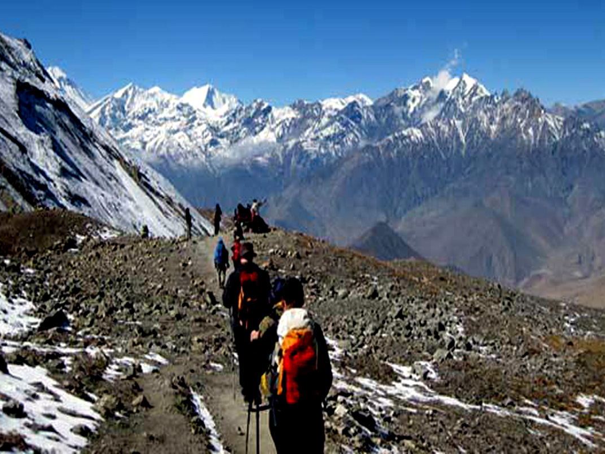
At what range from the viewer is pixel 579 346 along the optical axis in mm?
38395

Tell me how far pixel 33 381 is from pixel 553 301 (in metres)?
67.5

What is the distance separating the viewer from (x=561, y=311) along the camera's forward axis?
65.2m

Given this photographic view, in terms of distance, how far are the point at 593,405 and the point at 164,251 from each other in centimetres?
2807

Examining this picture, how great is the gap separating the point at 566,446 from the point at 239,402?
12.7m

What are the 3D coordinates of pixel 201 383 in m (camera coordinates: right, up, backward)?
(-2.99, -4.61, -18.23)

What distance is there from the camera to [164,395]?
15977 millimetres

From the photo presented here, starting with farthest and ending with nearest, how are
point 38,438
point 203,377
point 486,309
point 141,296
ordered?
point 486,309
point 141,296
point 203,377
point 38,438

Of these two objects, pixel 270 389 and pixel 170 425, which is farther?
pixel 170 425

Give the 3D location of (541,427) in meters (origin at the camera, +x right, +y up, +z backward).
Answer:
(9.17, -7.69, -23.52)

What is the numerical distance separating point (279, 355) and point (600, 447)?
1811 centimetres

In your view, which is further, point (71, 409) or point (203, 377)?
point (203, 377)

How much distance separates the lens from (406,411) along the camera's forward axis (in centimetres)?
2135

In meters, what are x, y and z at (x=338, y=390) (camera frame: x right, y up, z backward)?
(1.20, -5.49, -20.76)

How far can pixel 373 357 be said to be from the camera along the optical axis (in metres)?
28.3

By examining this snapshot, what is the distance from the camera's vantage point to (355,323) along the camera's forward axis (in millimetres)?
33210

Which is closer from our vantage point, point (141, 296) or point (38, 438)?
point (38, 438)

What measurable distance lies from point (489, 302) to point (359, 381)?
32.2 m

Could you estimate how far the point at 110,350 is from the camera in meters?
19.9

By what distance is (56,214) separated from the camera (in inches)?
2069

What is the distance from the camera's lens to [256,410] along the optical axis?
1182 centimetres

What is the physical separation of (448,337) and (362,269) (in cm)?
1367

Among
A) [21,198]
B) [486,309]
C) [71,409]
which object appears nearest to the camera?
[71,409]
